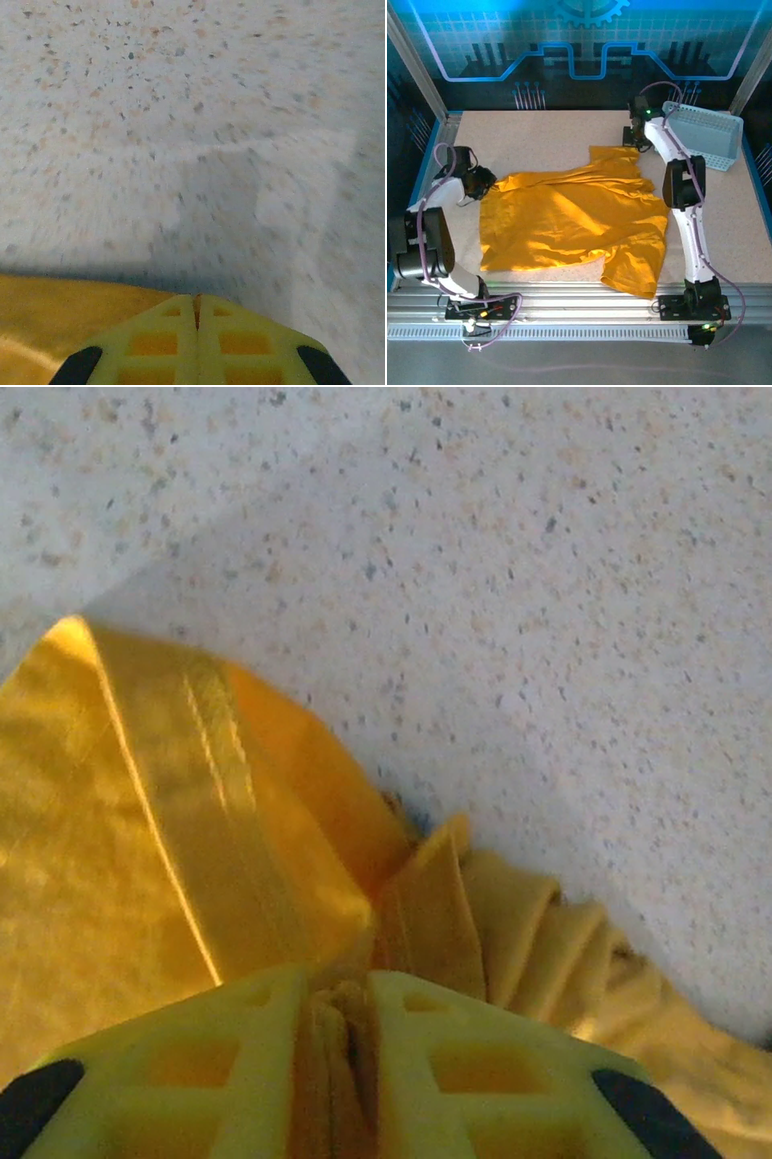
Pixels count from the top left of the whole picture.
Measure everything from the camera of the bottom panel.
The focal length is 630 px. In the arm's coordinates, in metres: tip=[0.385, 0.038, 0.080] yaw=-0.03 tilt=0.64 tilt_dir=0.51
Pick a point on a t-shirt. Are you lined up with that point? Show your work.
T-shirt: at (53, 902)
Spot straight below the gripper: (184, 875)
Offset right in the image ≈ -0.030 m
Offset up in the image ≈ -0.001 m
Image right, in the arm's axes = (cos(yaw), sin(yaw)) = (cos(-0.03), sin(-0.03)) = (1.000, -0.030)
Image up, in the arm's axes = (-sin(yaw), cos(yaw)) = (0.030, 1.000)
Move = offset right × image right + offset up × image up = -0.030 × (1.000, -0.030) + (-0.001) × (0.030, 1.000) = (-0.030, 0.000) m
New position = tip + move = (0.385, 0.038) + (-0.030, 0.000) = (0.355, 0.038) m
Distance to move = √((-0.030)² + 0.000²) = 0.030 m
Lined up (within 0.02 m)? 0.030 ≥ 0.02, so no
